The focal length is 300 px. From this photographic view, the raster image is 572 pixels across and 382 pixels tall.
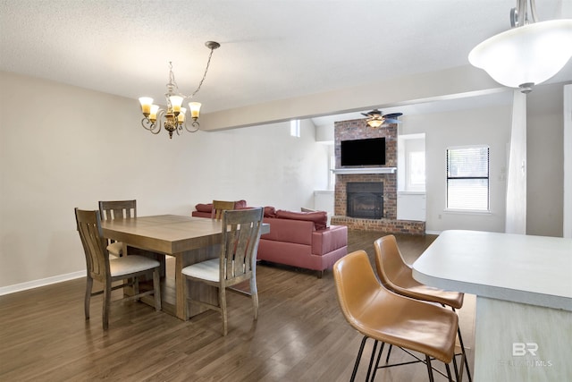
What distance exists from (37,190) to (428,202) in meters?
7.41

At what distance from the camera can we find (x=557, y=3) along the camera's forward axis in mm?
2119

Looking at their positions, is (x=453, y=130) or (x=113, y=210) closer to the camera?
(x=113, y=210)

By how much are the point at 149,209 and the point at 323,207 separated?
5392mm

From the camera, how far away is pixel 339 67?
3.36 metres

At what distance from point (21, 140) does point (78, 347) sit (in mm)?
2686

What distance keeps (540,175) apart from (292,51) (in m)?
4.17

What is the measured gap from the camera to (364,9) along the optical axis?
7.31ft

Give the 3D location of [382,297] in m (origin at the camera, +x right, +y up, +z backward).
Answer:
(0.48, -0.54, -1.50)

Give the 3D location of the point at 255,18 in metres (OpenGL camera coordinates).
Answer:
(-0.24, 1.37, -2.36)

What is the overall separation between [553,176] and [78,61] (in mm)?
6344

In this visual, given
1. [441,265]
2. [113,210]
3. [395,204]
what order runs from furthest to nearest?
1. [395,204]
2. [113,210]
3. [441,265]

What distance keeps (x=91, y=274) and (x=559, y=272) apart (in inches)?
124

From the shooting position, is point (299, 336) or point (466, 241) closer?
point (466, 241)

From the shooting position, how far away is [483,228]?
6.51 metres

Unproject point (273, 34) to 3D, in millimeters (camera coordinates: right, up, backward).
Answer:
(-106, 1373, -2611)

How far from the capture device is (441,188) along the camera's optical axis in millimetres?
7047

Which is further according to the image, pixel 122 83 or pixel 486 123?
pixel 486 123

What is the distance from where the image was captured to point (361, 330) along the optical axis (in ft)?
3.95

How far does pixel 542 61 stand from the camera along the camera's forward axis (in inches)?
49.8

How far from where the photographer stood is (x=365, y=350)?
7.17 ft

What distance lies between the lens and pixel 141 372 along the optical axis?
6.38 feet

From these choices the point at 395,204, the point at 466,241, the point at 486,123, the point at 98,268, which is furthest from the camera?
the point at 395,204
